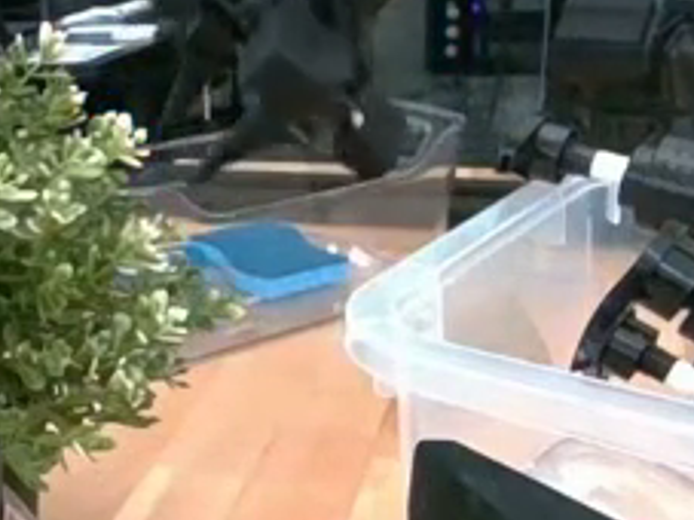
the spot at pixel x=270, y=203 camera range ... 78.7 cm
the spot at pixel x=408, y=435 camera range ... 22.7 cm
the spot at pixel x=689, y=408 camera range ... 19.6 cm
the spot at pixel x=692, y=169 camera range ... 31.4 cm
